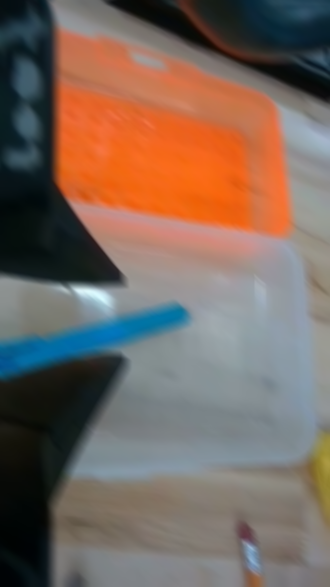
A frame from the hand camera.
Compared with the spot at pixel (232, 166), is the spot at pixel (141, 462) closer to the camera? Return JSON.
{"result": true}
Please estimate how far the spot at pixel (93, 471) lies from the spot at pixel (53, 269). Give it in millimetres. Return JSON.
{"result_mm": 110}
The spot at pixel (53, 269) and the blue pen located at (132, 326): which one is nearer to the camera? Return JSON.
{"result": "spot at pixel (53, 269)"}
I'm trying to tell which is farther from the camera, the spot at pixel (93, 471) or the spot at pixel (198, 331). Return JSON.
{"result": "spot at pixel (198, 331)"}
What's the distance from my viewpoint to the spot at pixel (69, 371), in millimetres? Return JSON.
{"result_mm": 88}
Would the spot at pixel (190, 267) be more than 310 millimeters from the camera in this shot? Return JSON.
{"result": false}
